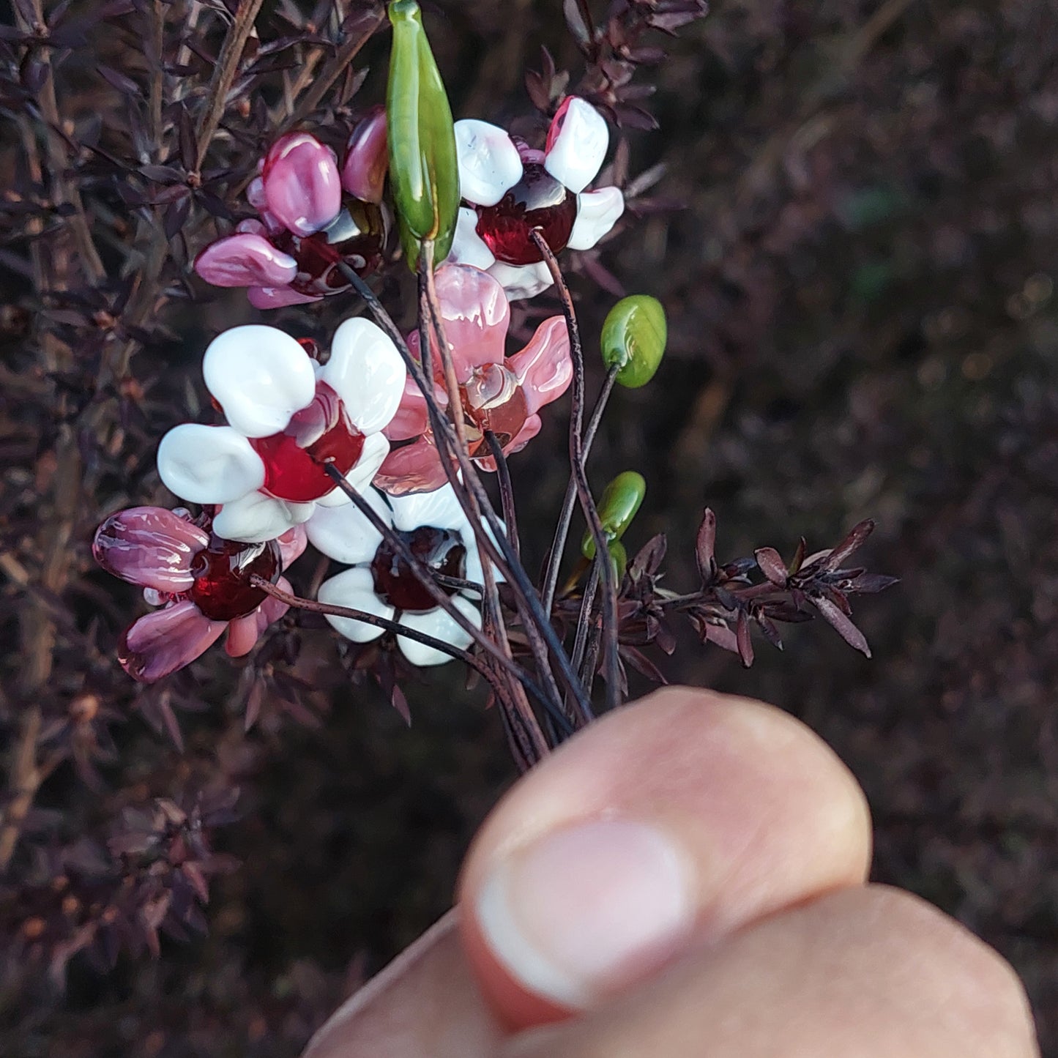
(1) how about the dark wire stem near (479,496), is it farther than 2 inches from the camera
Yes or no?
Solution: Yes
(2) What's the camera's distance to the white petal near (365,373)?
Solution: 3.9 inches
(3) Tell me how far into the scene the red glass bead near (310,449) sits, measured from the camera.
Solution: 3.9 inches
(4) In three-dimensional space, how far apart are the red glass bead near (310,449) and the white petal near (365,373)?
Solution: 0.3 inches
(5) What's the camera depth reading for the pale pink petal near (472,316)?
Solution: 4.2 inches
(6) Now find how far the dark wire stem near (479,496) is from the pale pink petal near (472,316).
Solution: 0.6 inches
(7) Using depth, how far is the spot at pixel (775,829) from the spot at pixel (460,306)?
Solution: 1.8 inches
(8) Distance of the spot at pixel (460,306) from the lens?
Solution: 4.2 inches
